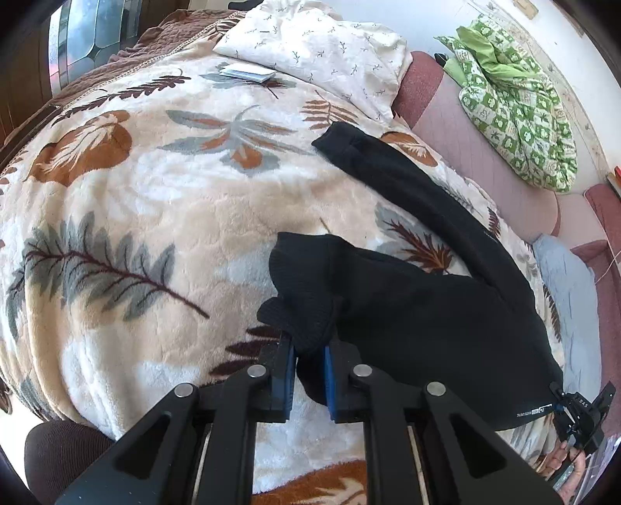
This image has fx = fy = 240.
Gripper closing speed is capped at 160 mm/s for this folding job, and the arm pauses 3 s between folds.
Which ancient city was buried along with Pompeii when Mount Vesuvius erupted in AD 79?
Herculaneum was also buried by that eruption.

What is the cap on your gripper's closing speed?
160 mm/s

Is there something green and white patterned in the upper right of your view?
Yes, there is.

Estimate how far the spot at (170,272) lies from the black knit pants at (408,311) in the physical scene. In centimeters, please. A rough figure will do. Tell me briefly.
Going straight from the black knit pants at (408,311) to the spot at (170,272) covers 17 cm.

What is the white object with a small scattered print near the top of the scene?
A pillow

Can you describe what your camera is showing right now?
I'm looking down at a bed or couch covered with a cream blanket printed with brown and grey-green leaves. A black garment lies across it, with my dark gripper jaws at its near edge. A white patterned pillow and a green and white cloth are further back, and another gripper and part of a hand are at the lower right.

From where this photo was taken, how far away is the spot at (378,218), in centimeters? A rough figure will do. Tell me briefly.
The spot at (378,218) is at a depth of 25 cm.

